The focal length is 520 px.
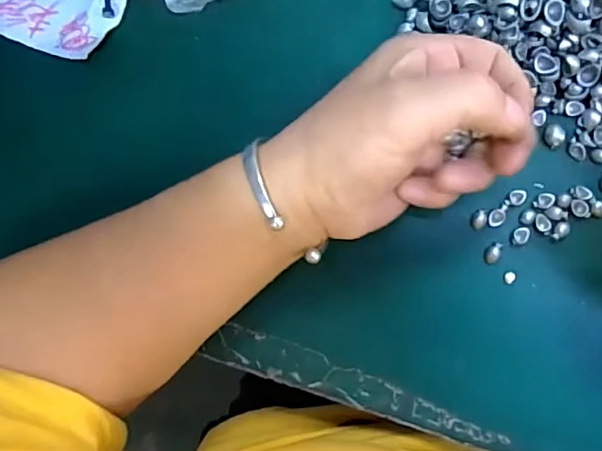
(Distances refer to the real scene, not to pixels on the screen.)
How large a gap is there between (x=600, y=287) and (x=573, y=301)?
0.015 meters

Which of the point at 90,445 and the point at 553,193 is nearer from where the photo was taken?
the point at 90,445

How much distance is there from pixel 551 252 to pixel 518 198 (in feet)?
0.105

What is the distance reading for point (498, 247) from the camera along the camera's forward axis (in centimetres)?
25.3

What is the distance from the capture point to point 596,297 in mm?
241

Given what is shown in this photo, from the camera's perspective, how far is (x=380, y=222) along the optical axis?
0.752ft

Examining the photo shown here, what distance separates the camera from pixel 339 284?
272 millimetres

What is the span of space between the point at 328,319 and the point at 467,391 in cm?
7.9

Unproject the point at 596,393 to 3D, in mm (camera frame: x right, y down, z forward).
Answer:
(147, 84, 241)

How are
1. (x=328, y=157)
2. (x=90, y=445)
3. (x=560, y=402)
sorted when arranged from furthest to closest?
(x=560, y=402) → (x=90, y=445) → (x=328, y=157)

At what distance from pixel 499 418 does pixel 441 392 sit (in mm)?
31

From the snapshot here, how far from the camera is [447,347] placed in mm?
261

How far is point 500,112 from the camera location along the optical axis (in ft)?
0.557

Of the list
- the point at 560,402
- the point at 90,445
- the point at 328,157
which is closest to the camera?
the point at 328,157

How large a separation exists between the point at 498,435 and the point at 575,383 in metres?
0.046

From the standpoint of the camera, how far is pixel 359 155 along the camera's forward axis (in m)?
0.178

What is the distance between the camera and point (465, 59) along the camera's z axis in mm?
195

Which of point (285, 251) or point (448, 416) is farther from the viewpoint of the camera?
point (448, 416)

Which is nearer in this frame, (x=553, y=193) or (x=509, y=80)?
(x=509, y=80)

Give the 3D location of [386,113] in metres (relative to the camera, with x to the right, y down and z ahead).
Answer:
(0.029, -0.037, 0.167)

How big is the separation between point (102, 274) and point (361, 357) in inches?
5.07

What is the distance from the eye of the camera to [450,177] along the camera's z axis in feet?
0.672

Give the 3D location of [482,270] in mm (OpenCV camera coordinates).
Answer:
(94, 23, 256)
